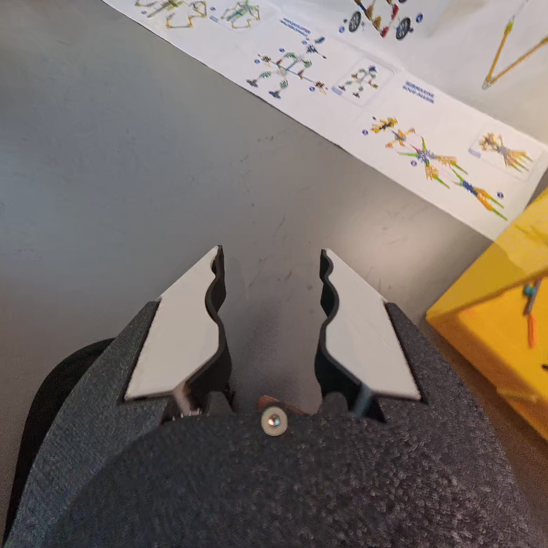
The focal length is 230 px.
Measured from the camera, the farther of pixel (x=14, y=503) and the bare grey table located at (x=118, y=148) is the bare grey table located at (x=118, y=148).
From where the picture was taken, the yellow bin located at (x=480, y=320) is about 0.140 meters away.
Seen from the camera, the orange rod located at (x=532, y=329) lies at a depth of 0.183 meters.
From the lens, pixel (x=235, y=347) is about 0.178 meters away.
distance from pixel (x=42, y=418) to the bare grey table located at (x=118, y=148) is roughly 0.234 meters
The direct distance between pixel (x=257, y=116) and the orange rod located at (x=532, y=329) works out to 0.320 meters.
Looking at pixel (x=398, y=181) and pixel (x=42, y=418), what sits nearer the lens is pixel (x=42, y=418).
